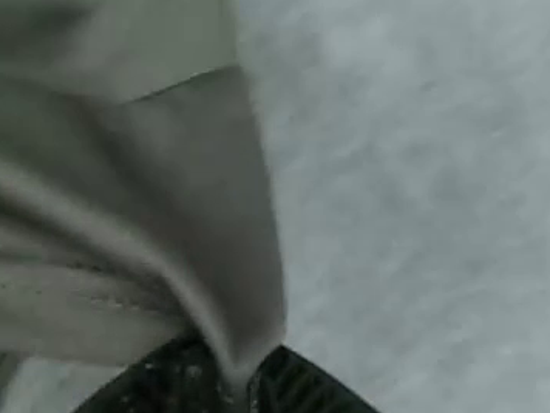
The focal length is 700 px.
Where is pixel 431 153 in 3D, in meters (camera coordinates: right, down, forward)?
(0.071, -0.024, 0.322)

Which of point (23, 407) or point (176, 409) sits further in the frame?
point (23, 407)

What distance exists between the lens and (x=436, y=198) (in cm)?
32.6

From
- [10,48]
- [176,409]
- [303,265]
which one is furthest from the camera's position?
[303,265]

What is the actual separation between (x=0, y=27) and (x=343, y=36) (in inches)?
5.30

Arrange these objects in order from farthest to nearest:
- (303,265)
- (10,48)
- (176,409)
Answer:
(303,265) > (10,48) > (176,409)

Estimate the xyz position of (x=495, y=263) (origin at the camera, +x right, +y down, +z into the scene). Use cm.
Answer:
(10.8, 2.8, 34.4)

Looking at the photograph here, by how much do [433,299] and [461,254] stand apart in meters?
0.026

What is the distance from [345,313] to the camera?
0.311 metres

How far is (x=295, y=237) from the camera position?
297 mm

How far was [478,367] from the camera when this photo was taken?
34.6 cm

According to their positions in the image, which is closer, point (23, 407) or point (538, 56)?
point (23, 407)

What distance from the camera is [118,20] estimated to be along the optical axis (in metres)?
0.249

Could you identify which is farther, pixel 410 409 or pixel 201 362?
pixel 410 409

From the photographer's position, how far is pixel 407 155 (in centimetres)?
31.7

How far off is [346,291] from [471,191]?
8.0 centimetres

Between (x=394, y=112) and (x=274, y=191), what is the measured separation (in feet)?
0.220

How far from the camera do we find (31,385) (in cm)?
23.9

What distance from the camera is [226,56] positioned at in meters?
0.265

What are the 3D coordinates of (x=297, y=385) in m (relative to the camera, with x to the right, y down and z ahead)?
(0.004, 0.030, 0.116)

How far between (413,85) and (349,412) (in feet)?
0.752

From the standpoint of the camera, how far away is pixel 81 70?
0.240 meters

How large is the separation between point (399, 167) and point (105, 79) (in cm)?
13.7
